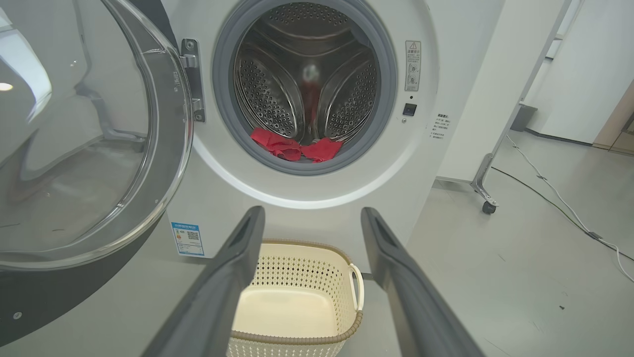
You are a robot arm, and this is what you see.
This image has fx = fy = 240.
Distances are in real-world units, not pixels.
Could you work out the distance between pixel (392, 55) and pixel (360, 182)? 242 mm.
Can you tell how far pixel (122, 22) is from the camera? 257 mm.
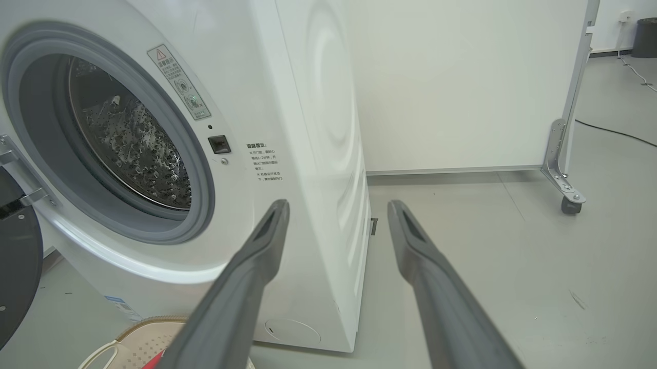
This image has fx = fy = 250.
Could you work out the distance between pixel (374, 323) and pixel (279, 328)? 220 mm.
Can you tell how far pixel (279, 328) is from the camera? 494 mm.
